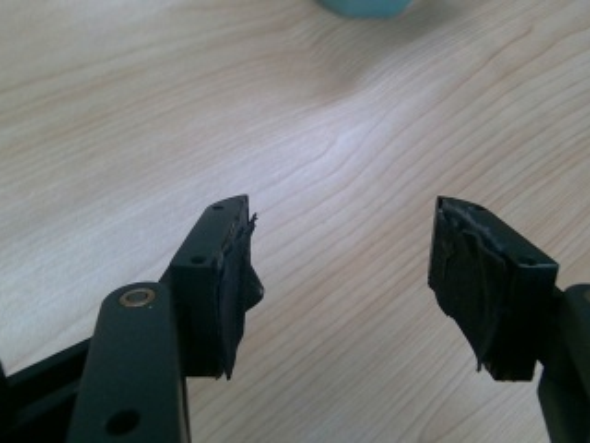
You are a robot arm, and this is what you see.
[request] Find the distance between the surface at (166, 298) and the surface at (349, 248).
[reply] 0.119 m or so.
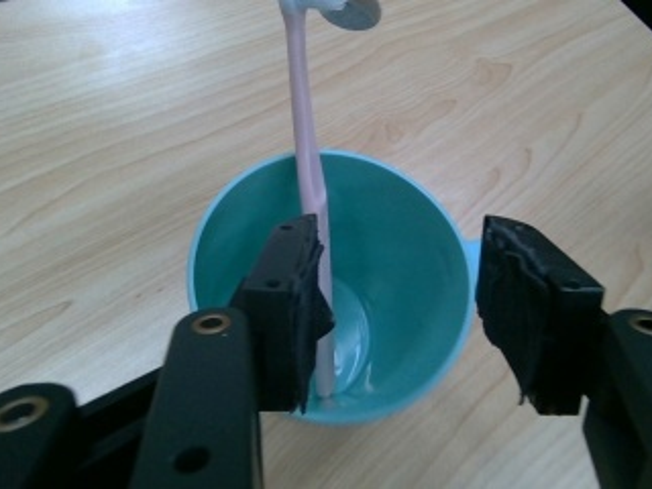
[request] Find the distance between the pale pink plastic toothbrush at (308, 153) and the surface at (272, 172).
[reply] 0.015 m or so.
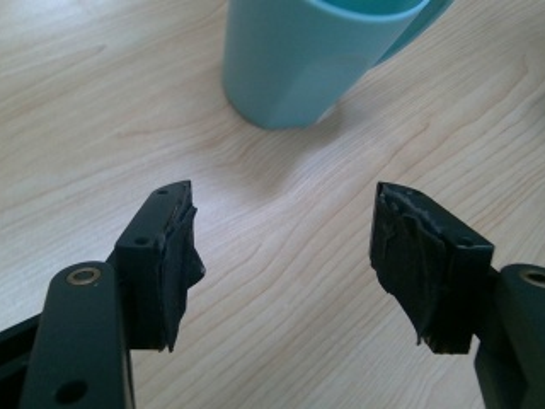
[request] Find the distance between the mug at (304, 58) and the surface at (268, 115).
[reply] 0.053 m or so.
